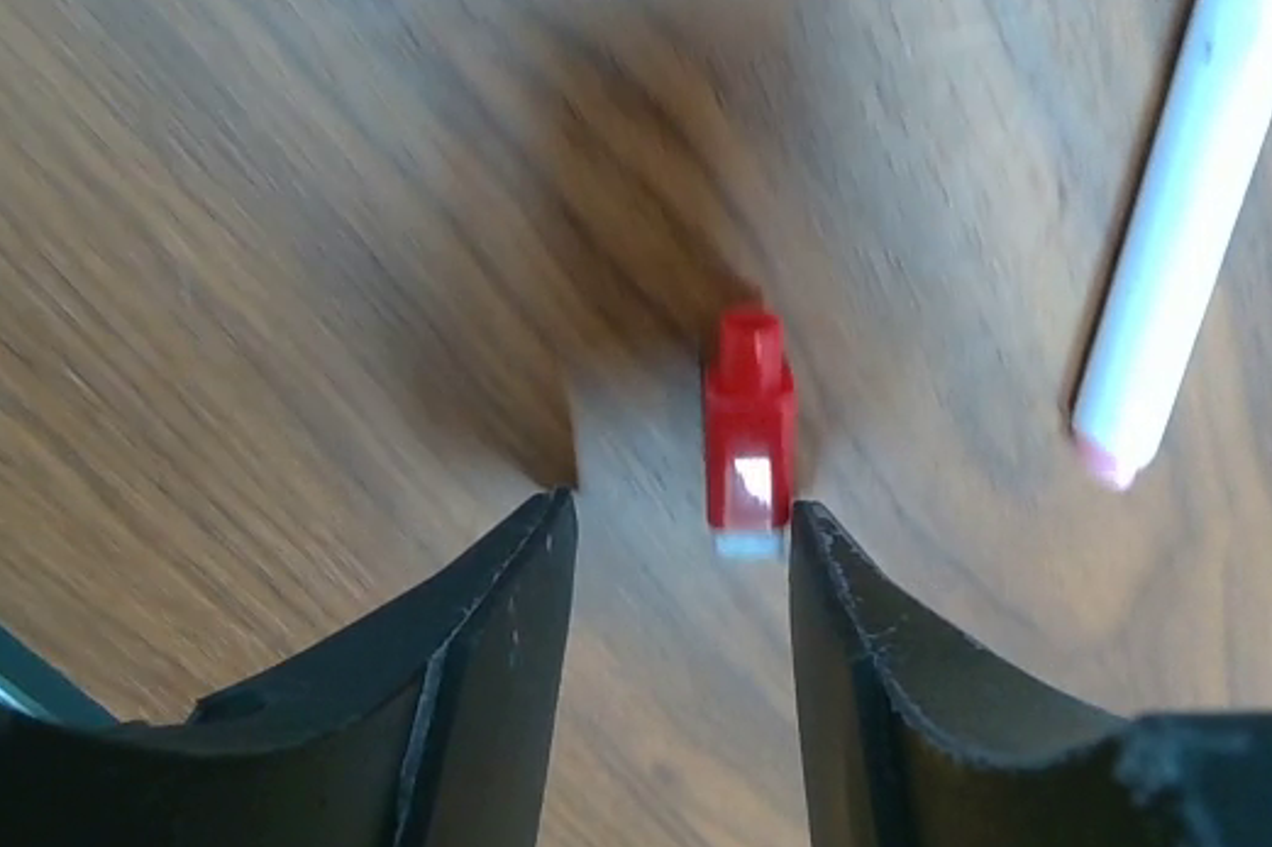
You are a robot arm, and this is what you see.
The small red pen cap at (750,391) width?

13 millimetres

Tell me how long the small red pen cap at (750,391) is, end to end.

35 millimetres

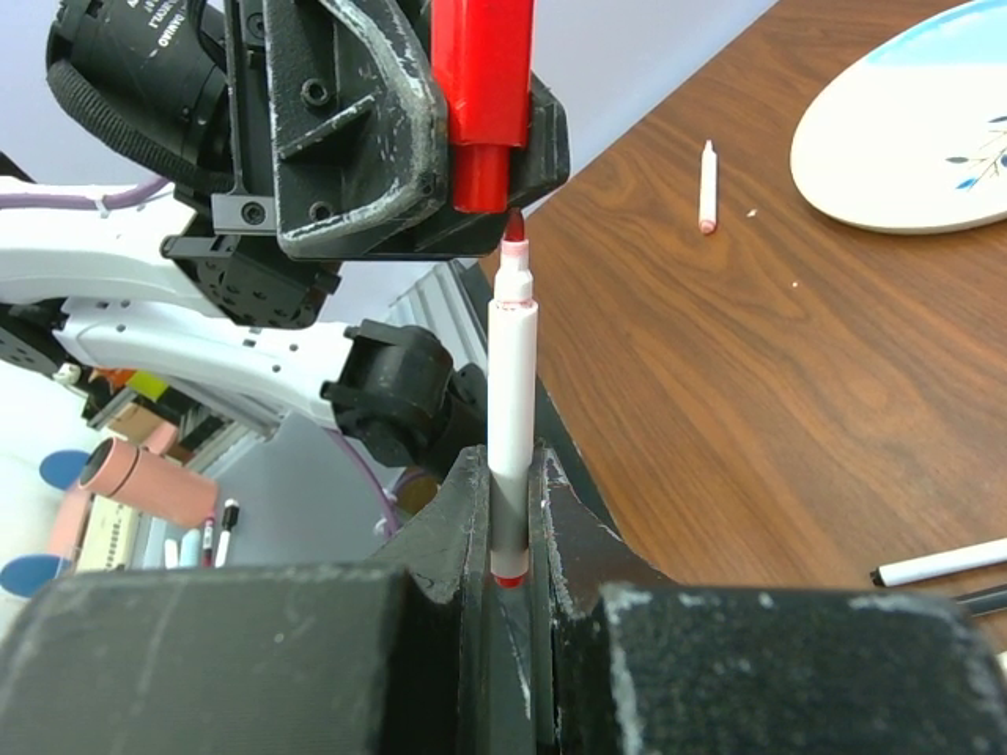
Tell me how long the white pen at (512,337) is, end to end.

74 millimetres

